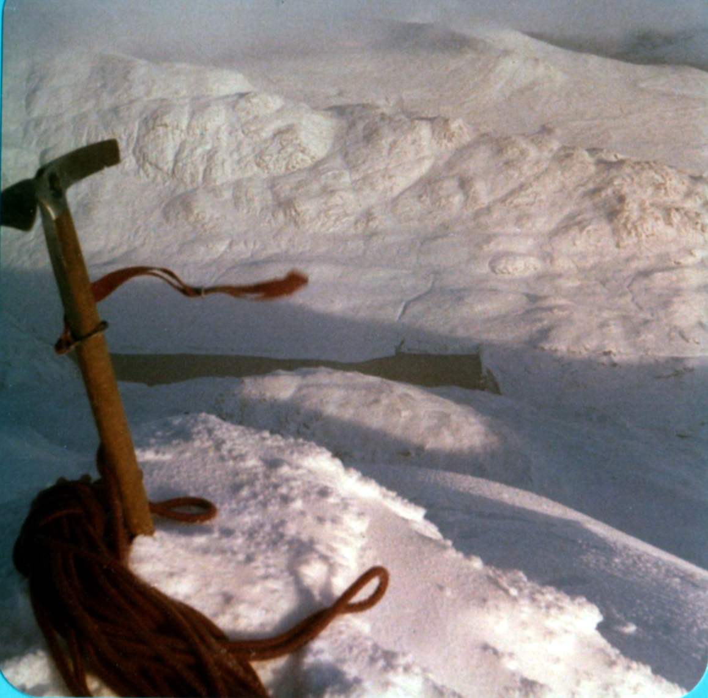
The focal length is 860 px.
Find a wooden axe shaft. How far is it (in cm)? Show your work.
Location: (96, 366)
Opposite edges: (45, 207), (142, 533)
Size in pixels = √((142 - 45)² + (533 - 207)²) = 340 px
Real size ≈ 46.4 cm
Depth = focal length × real size / size in pixels = 860 × 46.4 / 340 = 117.4 cm
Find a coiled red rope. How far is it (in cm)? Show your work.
Location: (138, 611)
Opposite edges: (16, 549), (294, 650)
Size in pixels = √((294 - 16)² + (650 - 549)²) = 296 px
Real size ≈ 41.1 cm
Depth = focal length × real size / size in pixels = 860 × 41.1 / 296 = 119.4 cm
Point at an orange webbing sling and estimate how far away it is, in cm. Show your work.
Location: (184, 290)
Opposite edges: (65, 322), (305, 277)
Size in pixels = √((305 - 65)² + (322 - 277)²) = 244 px
Real size ≈ 34.7 cm
Depth = focal length × real size / size in pixels = 860 × 34.7 / 244 = 122.3 cm
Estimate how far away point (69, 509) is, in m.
1.256
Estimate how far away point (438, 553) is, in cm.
154.7
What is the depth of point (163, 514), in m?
1.356
